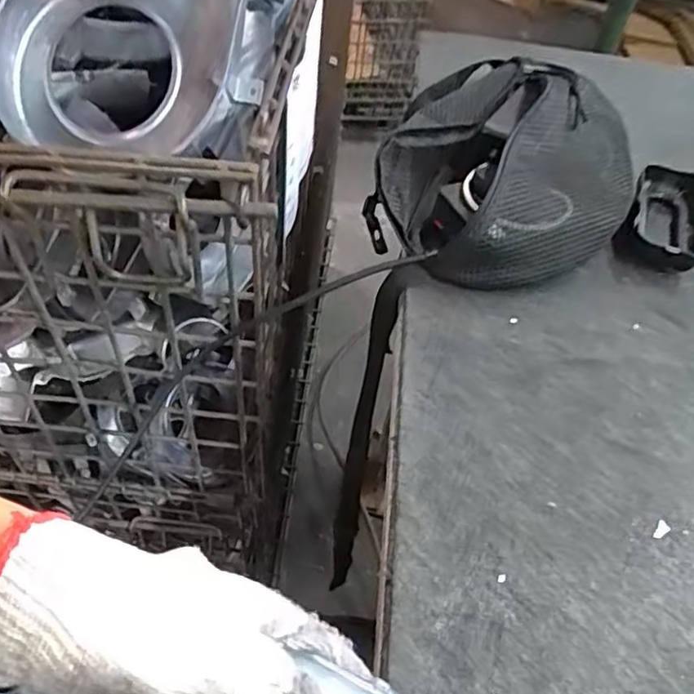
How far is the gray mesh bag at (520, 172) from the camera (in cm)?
49.5
